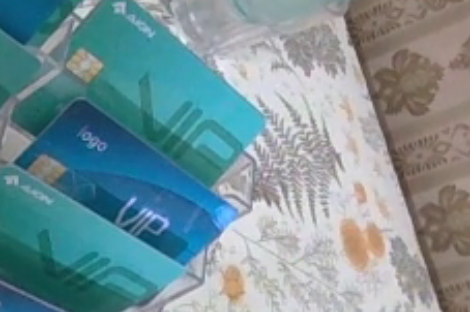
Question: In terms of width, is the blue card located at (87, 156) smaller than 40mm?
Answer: yes

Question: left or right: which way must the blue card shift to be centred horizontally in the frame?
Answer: right

